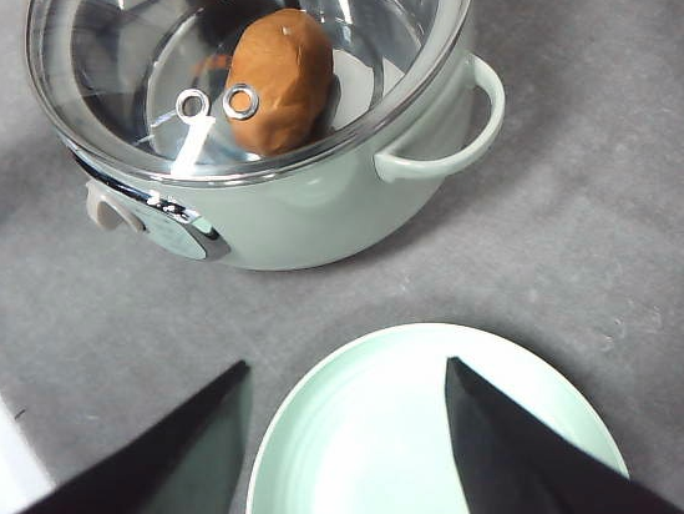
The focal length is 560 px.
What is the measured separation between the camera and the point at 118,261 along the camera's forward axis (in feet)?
1.322

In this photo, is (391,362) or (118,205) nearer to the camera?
(118,205)

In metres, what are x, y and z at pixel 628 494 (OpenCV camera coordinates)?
(0.037, 0.031, 0.075)

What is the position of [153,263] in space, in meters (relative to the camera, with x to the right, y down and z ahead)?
(-0.132, 0.005, 0.398)

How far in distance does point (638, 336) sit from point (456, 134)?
0.529ft

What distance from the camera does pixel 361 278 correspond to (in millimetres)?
371

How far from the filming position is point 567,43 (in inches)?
16.16

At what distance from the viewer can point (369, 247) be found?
0.378 metres

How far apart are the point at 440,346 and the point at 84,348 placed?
0.237 m

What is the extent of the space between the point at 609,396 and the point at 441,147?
6.77 inches

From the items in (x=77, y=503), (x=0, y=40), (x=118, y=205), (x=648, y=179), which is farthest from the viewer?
(x=0, y=40)

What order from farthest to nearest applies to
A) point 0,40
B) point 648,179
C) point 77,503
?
point 0,40, point 648,179, point 77,503

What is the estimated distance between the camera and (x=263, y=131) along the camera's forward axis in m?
0.318

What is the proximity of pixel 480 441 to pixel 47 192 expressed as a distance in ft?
1.388

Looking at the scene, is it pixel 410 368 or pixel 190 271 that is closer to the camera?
pixel 410 368

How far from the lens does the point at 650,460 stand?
0.311 m

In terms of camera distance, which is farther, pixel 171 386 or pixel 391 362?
pixel 171 386

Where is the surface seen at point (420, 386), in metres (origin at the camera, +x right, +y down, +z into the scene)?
(0.047, 0.077, 0.337)

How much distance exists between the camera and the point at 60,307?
0.397m

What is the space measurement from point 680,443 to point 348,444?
183 mm

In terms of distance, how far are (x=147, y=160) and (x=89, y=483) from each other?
0.691ft

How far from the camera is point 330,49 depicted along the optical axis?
347 mm

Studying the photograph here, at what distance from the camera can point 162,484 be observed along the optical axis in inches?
3.06
